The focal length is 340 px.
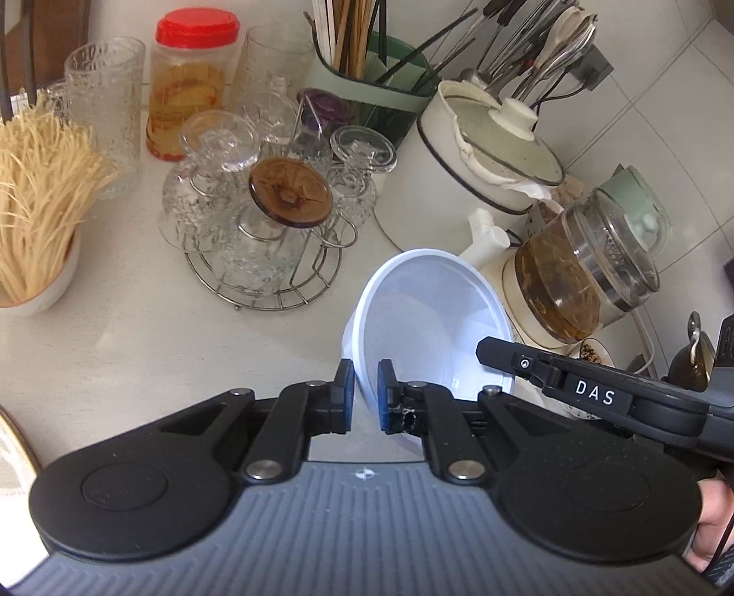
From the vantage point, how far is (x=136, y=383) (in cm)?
22.4

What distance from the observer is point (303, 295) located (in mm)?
331

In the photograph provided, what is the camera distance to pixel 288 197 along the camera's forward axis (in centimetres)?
20.7

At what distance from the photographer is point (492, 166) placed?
294mm

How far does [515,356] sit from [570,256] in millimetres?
217

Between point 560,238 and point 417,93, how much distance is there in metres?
0.24

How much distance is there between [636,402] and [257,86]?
41.6cm

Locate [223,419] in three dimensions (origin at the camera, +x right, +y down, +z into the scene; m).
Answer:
(-0.036, 0.033, 0.076)

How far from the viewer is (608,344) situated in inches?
22.67

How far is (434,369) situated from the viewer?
0.706 ft

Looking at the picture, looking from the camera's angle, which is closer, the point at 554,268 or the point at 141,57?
the point at 141,57

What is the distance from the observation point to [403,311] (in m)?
0.21

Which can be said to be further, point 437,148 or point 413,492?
point 437,148

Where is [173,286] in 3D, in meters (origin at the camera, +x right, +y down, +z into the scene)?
(-0.175, -0.001, 0.277)

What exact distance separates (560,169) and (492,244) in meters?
0.15

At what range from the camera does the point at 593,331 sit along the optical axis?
365 mm

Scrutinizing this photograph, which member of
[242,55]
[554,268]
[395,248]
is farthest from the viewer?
[395,248]

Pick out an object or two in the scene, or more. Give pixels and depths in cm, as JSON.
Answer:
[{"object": "white bowl", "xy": [426, 321], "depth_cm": 21.8}, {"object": "worktop", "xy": [137, 348], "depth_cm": 23.7}, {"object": "red-lidded jar", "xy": [192, 82], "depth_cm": 27.3}]
